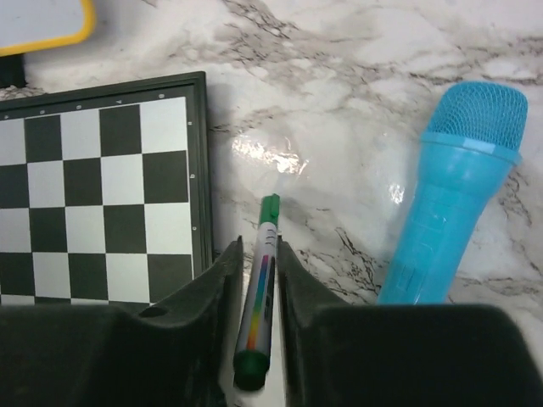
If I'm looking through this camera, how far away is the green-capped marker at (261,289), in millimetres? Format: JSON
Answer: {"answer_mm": 114}
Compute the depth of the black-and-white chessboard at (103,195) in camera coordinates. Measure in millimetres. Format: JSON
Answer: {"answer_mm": 244}
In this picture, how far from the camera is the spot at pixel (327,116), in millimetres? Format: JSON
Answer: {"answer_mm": 222}
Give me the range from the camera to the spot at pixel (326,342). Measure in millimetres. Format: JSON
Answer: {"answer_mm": 37}
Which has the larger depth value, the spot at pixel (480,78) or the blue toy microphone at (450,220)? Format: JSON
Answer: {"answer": "spot at pixel (480,78)"}
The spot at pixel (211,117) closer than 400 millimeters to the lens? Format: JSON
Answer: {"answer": true}
